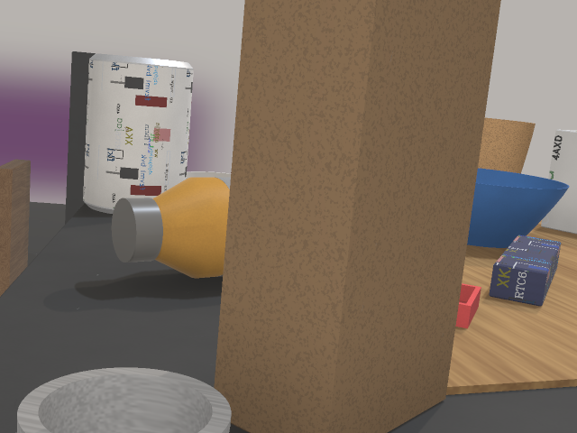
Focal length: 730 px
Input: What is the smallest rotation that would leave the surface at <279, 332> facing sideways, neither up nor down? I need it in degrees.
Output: approx. 0 deg
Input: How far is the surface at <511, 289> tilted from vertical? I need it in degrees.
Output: approx. 0 deg
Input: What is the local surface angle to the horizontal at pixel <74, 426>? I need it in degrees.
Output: approx. 75 deg
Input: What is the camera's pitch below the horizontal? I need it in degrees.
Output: approx. 10 deg
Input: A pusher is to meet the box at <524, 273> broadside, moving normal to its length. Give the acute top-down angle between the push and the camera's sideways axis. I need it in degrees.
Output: approx. 23 deg
